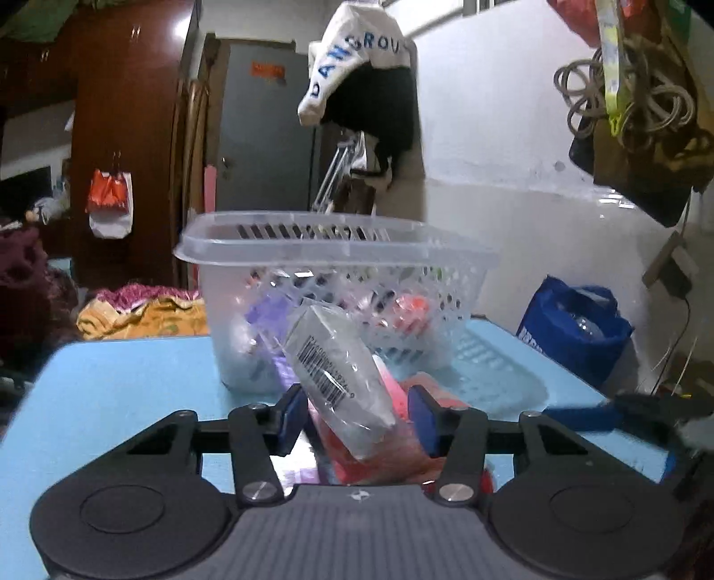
Along the optical axis, what's the offset from the spot at (x=404, y=74) to the spot at (x=172, y=114)?
Answer: 51.7 centimetres
Please determine whether the spot at (x=470, y=376) is closer to the camera than the spot at (x=584, y=331).
Answer: yes
camera to the spot at (x=612, y=156) distance pls
Answer: 36.8 centimetres
Depth check: which is nearer the camera, the spot at (x=139, y=156) or the spot at (x=159, y=290)?
Answer: the spot at (x=159, y=290)
Please give distance of the spot at (x=584, y=331) from the spot at (x=470, y=376).
Answer: 46.4 centimetres
Judging from the image, how far is the spot at (x=172, y=114) from the spot at (x=404, y=74)?
Answer: 153.2 centimetres
